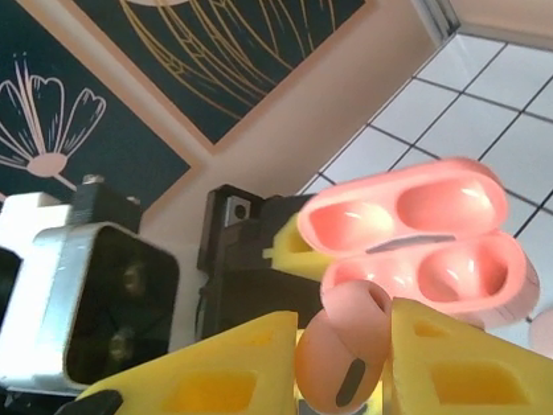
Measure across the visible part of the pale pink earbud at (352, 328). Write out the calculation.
True size ≈ 2.2 cm
Edge pixels: (317, 410), (372, 283)
Size in the image = √((372 − 317)² + (410 − 283)²) = 138 px
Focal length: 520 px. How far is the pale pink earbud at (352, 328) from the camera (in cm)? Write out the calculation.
Distance from the camera = focal length × true size / size in the image = 520 × 2.2 / 138 = 8.3 cm
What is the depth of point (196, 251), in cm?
20.0
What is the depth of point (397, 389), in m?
0.07
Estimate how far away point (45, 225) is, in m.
0.16
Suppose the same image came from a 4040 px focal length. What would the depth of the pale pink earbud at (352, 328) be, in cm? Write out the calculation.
Distance from the camera = focal length × true size / size in the image = 4040 × 2.2 / 138 = 64.4 cm
